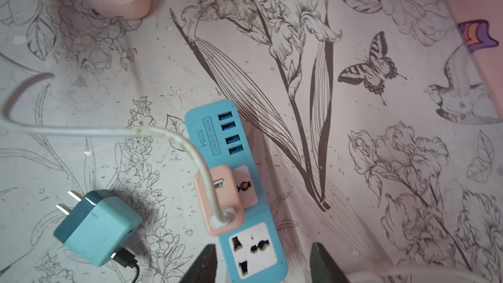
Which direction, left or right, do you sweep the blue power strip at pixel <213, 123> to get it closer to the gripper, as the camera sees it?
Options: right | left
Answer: right
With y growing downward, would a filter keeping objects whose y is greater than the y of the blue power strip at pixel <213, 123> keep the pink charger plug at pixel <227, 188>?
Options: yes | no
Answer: yes
